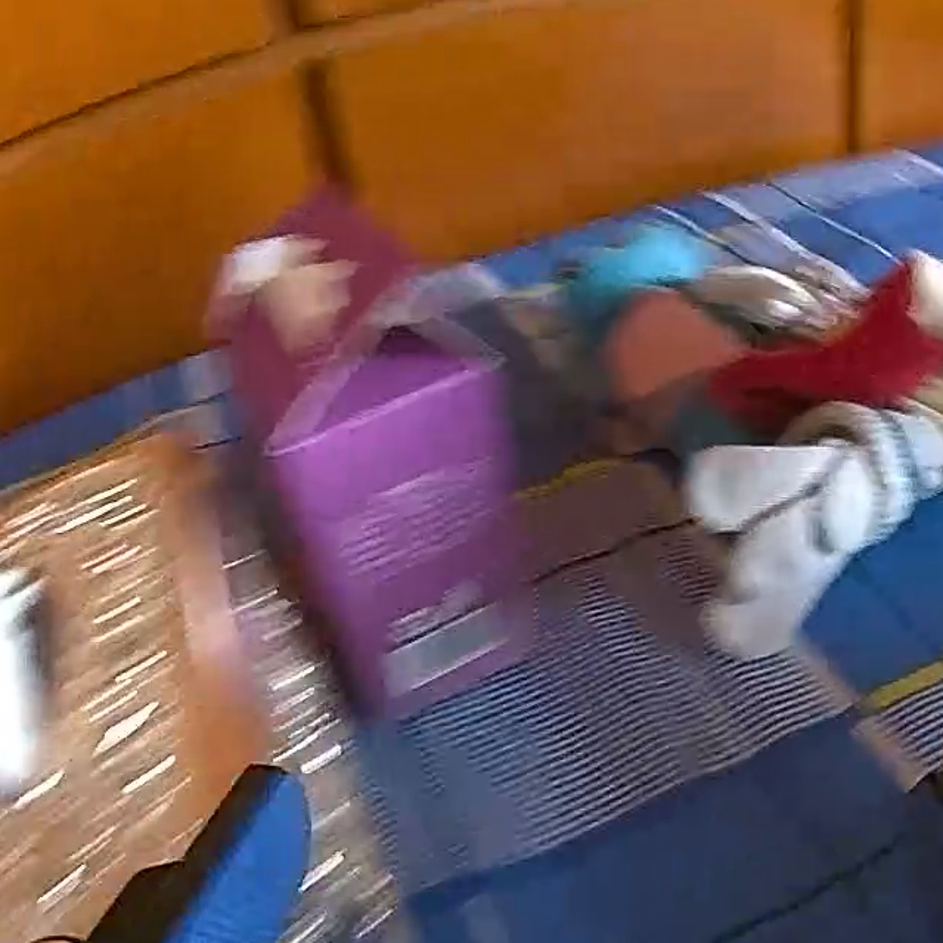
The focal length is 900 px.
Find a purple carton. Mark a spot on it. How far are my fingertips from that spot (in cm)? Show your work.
Where the fingertips would meet: at (598, 755), depth ≈ 13.1 cm
Purple carton: at (368, 400), depth ≈ 21.7 cm
Forward = object depth − fingertip depth = 21.7 − 13.1 = 8.6 cm
Right of the fingertips ≈ -5.7 cm
Down from the fingertips ≈ -6.4 cm
Total distance = √(forward² + right² + down²) = √(8.6² + (-5.7)² + (-6.4)²) = 12.1 cm
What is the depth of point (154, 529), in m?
0.21
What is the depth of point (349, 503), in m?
0.23
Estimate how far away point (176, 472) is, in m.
0.23
